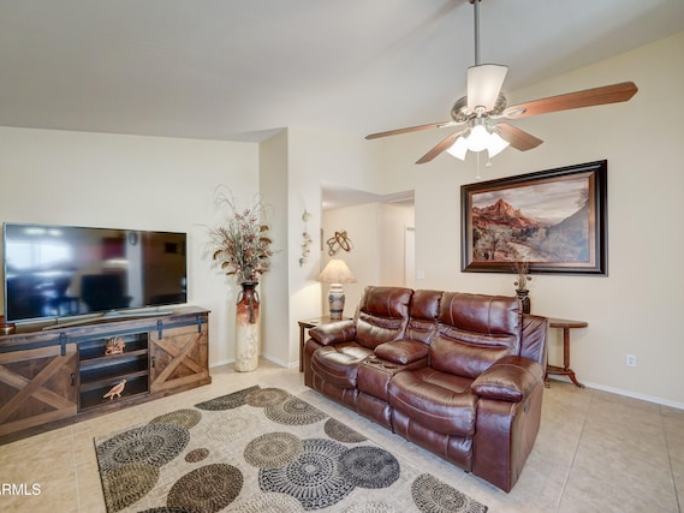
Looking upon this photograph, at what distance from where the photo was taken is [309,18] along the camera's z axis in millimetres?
2060

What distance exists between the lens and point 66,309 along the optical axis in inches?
107

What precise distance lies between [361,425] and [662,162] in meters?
3.62

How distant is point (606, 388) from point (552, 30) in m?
3.38

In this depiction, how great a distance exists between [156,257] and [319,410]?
229cm

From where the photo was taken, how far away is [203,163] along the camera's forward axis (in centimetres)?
386

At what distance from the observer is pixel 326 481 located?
1.92 m

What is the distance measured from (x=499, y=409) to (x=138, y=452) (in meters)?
2.44

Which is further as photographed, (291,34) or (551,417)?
(551,417)

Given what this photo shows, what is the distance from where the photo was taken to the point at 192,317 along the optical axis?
10.8ft

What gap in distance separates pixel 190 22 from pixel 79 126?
1880 millimetres

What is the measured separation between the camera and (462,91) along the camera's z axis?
335 cm

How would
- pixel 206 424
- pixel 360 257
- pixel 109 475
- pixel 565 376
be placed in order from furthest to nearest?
1. pixel 360 257
2. pixel 565 376
3. pixel 206 424
4. pixel 109 475

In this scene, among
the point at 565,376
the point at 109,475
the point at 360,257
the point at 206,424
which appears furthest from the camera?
the point at 360,257

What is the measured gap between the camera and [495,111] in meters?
2.02

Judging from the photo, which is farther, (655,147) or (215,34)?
(655,147)

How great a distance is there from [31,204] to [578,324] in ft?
17.6

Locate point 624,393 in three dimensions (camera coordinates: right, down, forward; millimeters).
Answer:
(2774, 1347, 3083)

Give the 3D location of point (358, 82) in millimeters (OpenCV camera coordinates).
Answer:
(156, -1650, 2941)

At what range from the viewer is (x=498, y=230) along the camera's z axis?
3.86 meters

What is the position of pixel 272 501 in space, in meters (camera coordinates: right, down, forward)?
(-0.40, 1.39, 1.76)

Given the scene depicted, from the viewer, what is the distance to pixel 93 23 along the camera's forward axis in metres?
1.84
